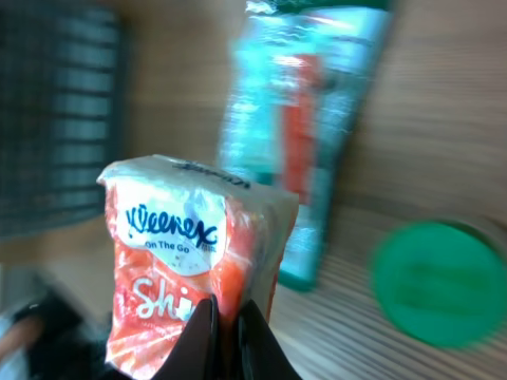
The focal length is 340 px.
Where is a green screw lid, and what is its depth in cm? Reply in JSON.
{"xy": [446, 288], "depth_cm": 17.3}
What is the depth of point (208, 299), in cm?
9.1
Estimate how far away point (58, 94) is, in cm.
46.4
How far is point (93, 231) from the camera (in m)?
0.656
